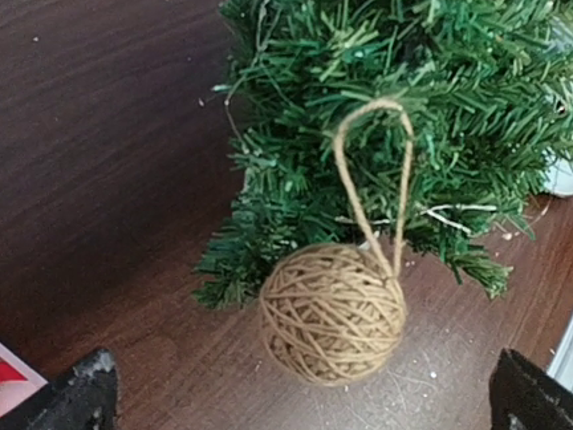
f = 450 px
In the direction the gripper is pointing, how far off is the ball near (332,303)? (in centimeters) 4.3
